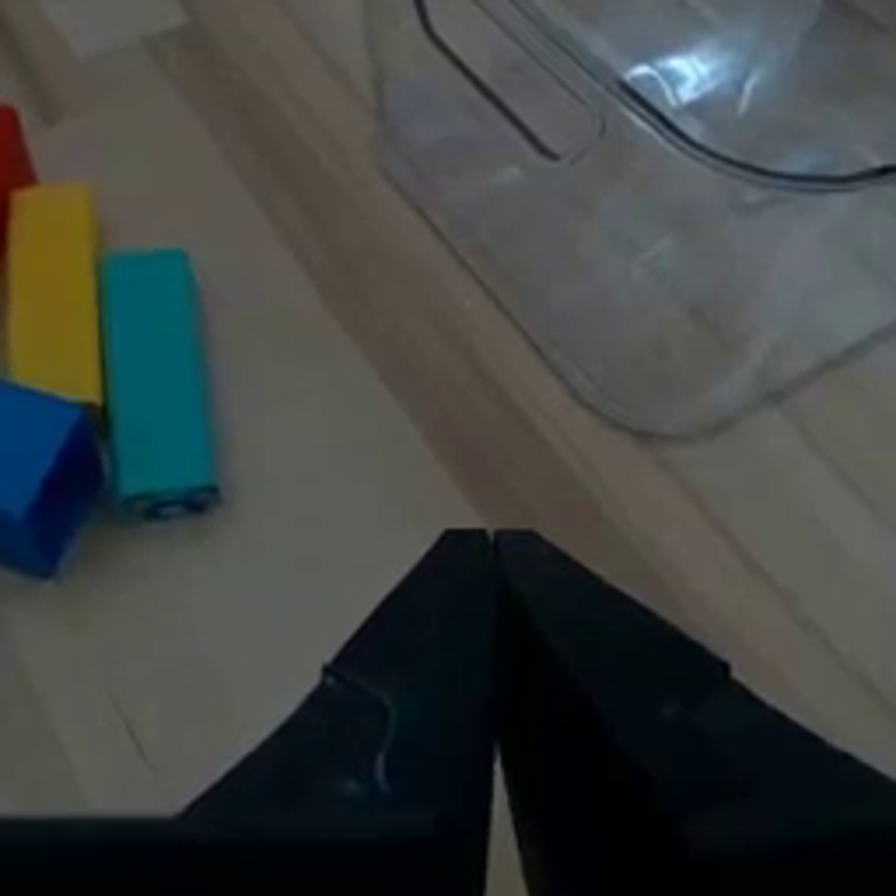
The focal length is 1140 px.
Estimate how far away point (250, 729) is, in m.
0.250
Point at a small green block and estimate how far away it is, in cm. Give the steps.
Location: (148, 288)
Opposite edges: (107, 388), (205, 379)
Apparent size = sqrt((205 - 107)^2 + (388 - 379)^2) = 98 px
Physical size: about 2.4 cm
Depth = focal length * physical size / apparent size = 1140 * 2.4 / 98 = 27.9 cm
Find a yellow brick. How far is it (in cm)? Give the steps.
Location: (54, 355)
Opposite edges: (8, 297), (96, 297)
Apparent size = 96 - 8 = 88 px
Physical size: about 2.3 cm
Depth = focal length * physical size / apparent size = 1140 * 2.3 / 88 = 29.8 cm
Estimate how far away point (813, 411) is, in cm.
30.7
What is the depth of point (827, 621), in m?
0.272
